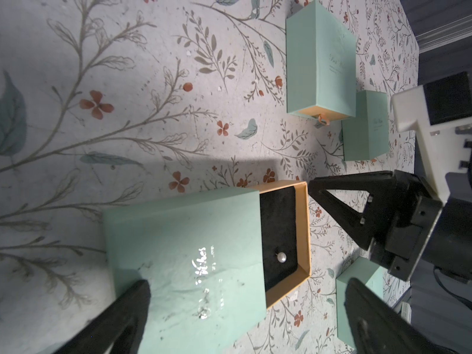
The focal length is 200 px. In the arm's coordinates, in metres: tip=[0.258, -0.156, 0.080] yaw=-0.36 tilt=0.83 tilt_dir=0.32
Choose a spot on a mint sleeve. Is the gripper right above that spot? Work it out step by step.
Mint sleeve: pixel (183, 245)
Spot straight below the gripper: (218, 272)
Gap right in the picture ≈ -0.021 m
Gap up in the picture ≈ 0.018 m
Picture right, in the arm's axes = (cos(yaw), sin(yaw)) = (cos(-0.36), sin(-0.36)) = (0.936, -0.352)
Picture up, in the arm's axes = (-sin(yaw), cos(yaw)) = (0.352, 0.936)
Move = gap right × picture right + gap up × picture up = -0.021 × (0.936, -0.352) + 0.018 × (0.352, 0.936) = (-0.013, 0.024) m
Goal = tip + move = (0.258, -0.156) + (-0.013, 0.024) = (0.245, -0.132) m
Length of the move = √((-0.013)² + 0.024²) = 0.027 m
Lined up (within 0.02 m)? 0.027 ≥ 0.02, so no
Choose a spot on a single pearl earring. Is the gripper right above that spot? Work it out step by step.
Single pearl earring: pixel (282, 257)
Spot straight below the gripper: (218, 272)
Gap right in the picture ≈ 0.075 m
Gap up in the picture ≈ -0.014 m, ignoring height (the point only appears above the landing spot because of the viewpoint)
Picture right, in the arm's axes = (cos(yaw), sin(yaw)) = (cos(-0.36), sin(-0.36)) = (0.936, -0.352)
Picture up, in the arm's axes = (-sin(yaw), cos(yaw)) = (0.352, 0.936)
Move = gap right × picture right + gap up × picture up = 0.075 × (0.936, -0.352) + (-0.014) × (0.352, 0.936) = (0.065, -0.040) m
Goal = tip + move = (0.258, -0.156) + (0.065, -0.040) = (0.323, -0.196) m
Length of the move = √(0.065² + (-0.040)²) = 0.076 m
Lined up (within 0.02 m)? 0.076 ≥ 0.02, so no
